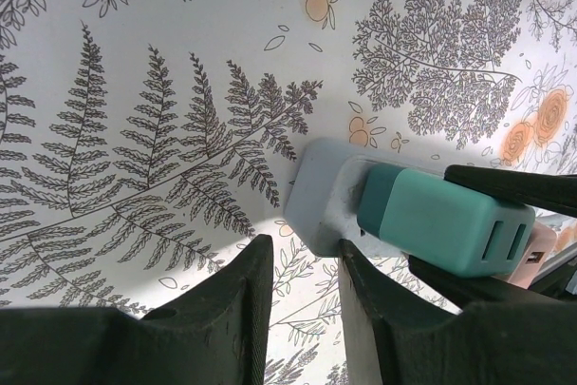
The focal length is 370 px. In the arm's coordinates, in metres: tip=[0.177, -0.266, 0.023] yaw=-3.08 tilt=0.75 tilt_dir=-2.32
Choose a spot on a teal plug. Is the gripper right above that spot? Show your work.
Teal plug: pixel (471, 234)
Where the gripper would land: (303, 243)
Offset right in the picture: about 0.020 m
Offset up in the picture: about 0.023 m
Picture right, in the arm's axes = (cos(yaw), sin(yaw)) = (cos(-3.08), sin(-3.08)) = (-0.998, -0.062)
Picture up, in the arm's axes = (-sin(yaw), cos(yaw)) = (0.062, -0.998)
Move = offset right * picture right + offset up * picture up = 0.020 * (-0.998, -0.062) + 0.023 * (0.062, -0.998) = (-0.019, -0.024) m
Target = tip + move = (0.177, -0.266) + (-0.019, -0.024) = (0.158, -0.290) m
Length of the move = sqrt((-0.019)^2 + (-0.024)^2) = 0.031 m
Lined up (within 0.02 m)? 0.031 >= 0.02, so no
